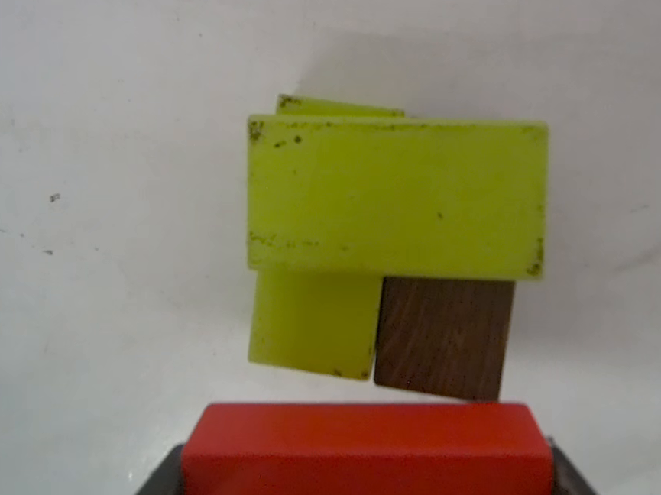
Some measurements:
If paint floods the photo upward from the bottom, does the long yellow-green block at 374,195 stay clear of it longer than the dark brown block at 445,319? Answer: Yes.
Which way, right or left, is the correct direction to pan the camera to centre the dark brown block at 445,319? Answer: Right.
